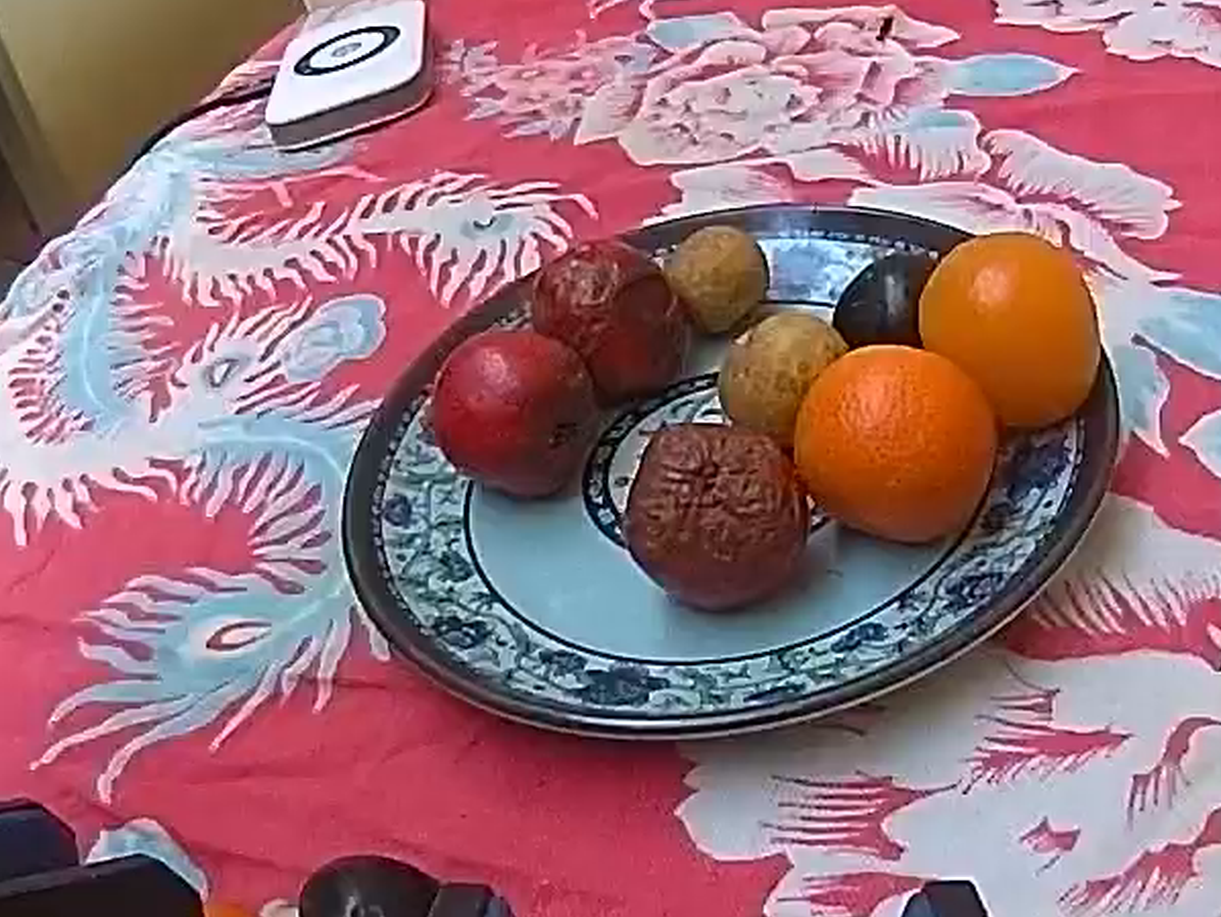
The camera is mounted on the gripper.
Input: What gripper opening do I need for the brown round fruit at column 717, row 517?
Output: 2.9 centimeters.
Input: Say which is more distant from the camera: the wrinkled red fruit at column 513, row 397 or the brown round fruit at column 717, row 517.
Output: The wrinkled red fruit.
Input: Width of the wrinkled red fruit at column 513, row 397 please.
Output: 3.1 centimeters.
Input: Tell me the distance between the camera and the patterned plate.
Output: 22.6 centimeters.
